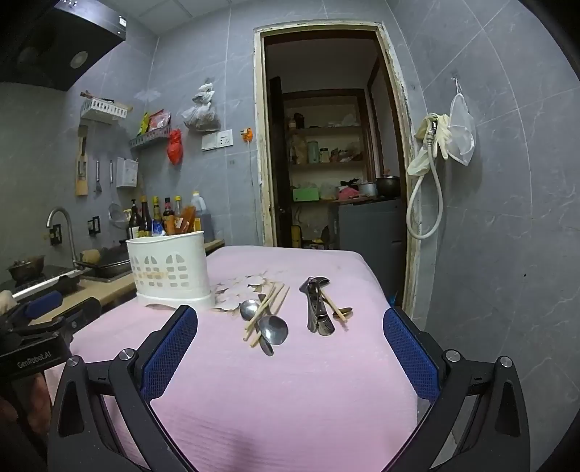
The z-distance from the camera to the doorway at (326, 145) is 2.189 m.
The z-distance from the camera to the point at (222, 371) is 0.198 m.
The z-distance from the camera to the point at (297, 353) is 0.230 m.
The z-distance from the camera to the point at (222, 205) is 1.065 m.
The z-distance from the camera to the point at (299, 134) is 2.169 m.
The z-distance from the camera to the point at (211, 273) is 0.546 m.
